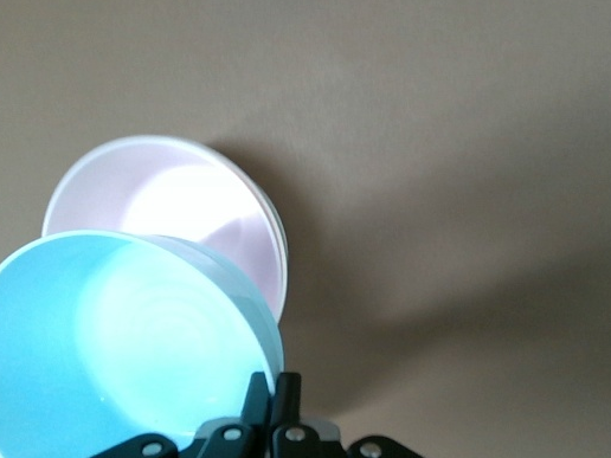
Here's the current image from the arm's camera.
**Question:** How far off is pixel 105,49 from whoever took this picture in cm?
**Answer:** about 25.6 centimetres

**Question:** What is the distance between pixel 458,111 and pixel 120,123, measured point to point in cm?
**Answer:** about 18.3 centimetres

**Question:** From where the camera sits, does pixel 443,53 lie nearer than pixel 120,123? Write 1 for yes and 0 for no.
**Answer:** 1

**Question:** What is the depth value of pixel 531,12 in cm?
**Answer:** about 20.8 centimetres

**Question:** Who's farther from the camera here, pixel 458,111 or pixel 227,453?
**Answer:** pixel 458,111

